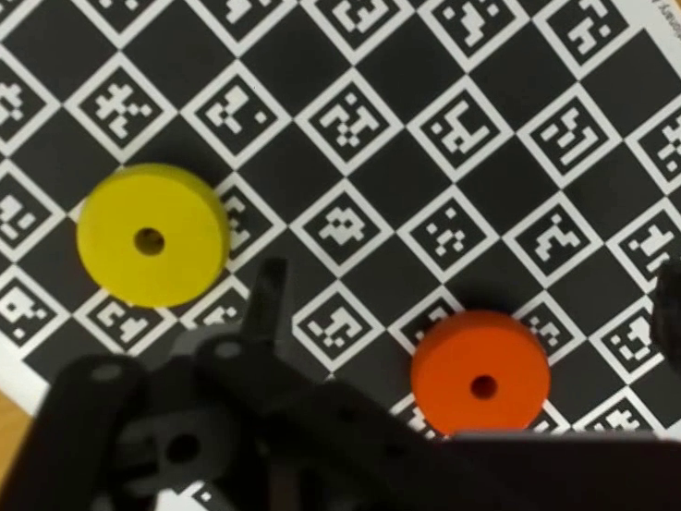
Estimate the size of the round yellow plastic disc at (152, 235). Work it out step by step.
Actual size ≈ 3.7 cm
Edge pixels: (77, 235), (228, 235)
Apparent size = 228 − 77 = 151 px
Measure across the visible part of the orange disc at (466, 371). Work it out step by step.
Actual size ≈ 3.6 cm
Edge pixels: (411, 376), (548, 366)
Apparent size = √((548 − 411)² + (376 − 366)²) = 137 px
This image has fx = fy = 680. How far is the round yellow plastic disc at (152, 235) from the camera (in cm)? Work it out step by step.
Distance = focal length × actual size ÷ apparent size = 680 × 3.7 ÷ 151 = 16.7 cm
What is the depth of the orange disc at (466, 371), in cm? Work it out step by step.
Distance = focal length × actual size ÷ apparent size = 680 × 3.6 ÷ 137 = 17.9 cm
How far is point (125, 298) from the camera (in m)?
0.169
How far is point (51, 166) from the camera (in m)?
0.169
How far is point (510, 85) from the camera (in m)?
0.168
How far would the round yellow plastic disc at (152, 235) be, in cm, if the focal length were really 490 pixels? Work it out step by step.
Distance = focal length × actual size ÷ apparent size = 490 × 3.7 ÷ 151 = 12.0 cm
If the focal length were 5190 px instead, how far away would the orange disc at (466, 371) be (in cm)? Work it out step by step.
Distance = focal length × actual size ÷ apparent size = 5190 × 3.6 ÷ 137 = 136.4 cm
